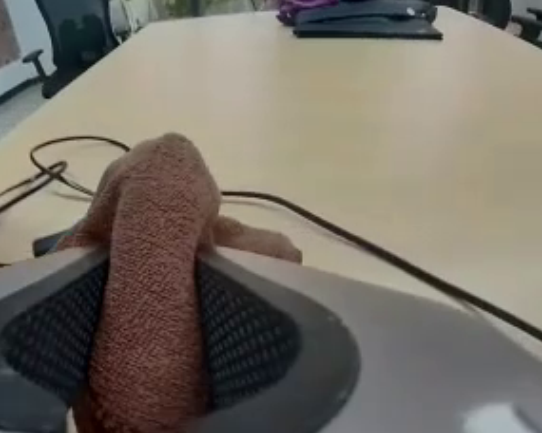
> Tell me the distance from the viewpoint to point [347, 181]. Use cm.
27.4 centimeters
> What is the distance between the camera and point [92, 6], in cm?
117.1 centimeters
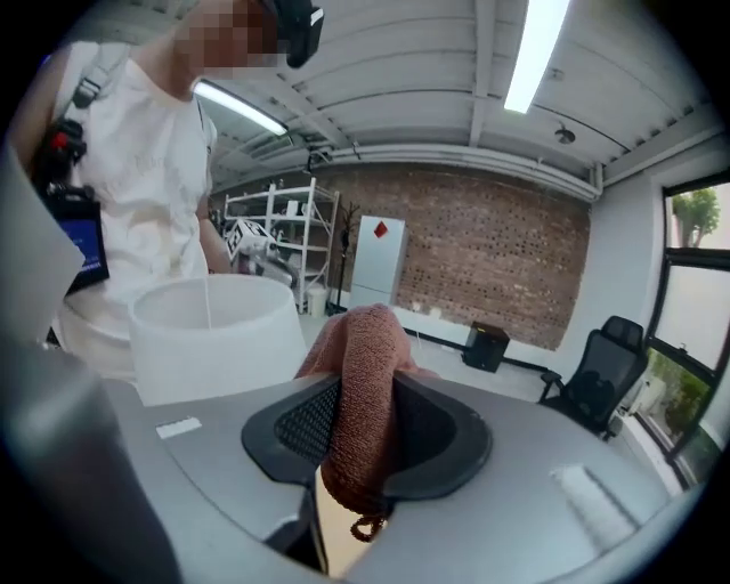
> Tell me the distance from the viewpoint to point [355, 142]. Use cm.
206.6 centimeters
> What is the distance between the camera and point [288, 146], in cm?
224.3 centimeters
